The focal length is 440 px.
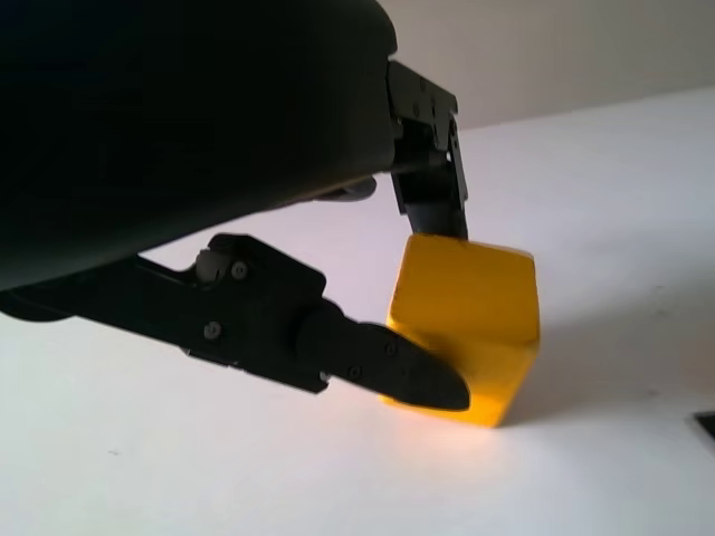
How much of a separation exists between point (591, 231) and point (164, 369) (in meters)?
0.259

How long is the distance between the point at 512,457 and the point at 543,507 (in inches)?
0.76

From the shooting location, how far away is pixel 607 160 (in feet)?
1.174

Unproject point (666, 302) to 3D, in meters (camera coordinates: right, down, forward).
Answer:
(0.150, 0.018, 0.210)

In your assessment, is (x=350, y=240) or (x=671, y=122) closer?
(x=350, y=240)

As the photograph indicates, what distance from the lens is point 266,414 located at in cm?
18.8

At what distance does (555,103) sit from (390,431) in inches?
18.18

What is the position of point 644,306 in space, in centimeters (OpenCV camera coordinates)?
(13.9, 2.0, 21.0)

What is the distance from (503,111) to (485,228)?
0.273 m

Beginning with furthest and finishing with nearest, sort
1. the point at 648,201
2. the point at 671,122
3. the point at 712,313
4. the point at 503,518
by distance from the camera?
1. the point at 671,122
2. the point at 648,201
3. the point at 712,313
4. the point at 503,518

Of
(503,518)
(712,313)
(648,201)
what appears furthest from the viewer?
(648,201)

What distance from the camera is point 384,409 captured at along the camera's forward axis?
0.182m

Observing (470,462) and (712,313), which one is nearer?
(470,462)

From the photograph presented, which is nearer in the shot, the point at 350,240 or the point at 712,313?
the point at 712,313

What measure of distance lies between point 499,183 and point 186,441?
11.17 inches

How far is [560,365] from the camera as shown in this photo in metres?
0.188

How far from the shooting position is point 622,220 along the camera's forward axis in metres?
0.277

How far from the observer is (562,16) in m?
0.457

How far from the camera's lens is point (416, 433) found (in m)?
0.171

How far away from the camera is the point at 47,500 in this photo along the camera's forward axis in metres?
0.167

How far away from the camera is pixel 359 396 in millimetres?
189

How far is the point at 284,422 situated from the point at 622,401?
5.31 inches

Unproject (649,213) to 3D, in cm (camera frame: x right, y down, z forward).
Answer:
(18.8, -3.3, 27.9)
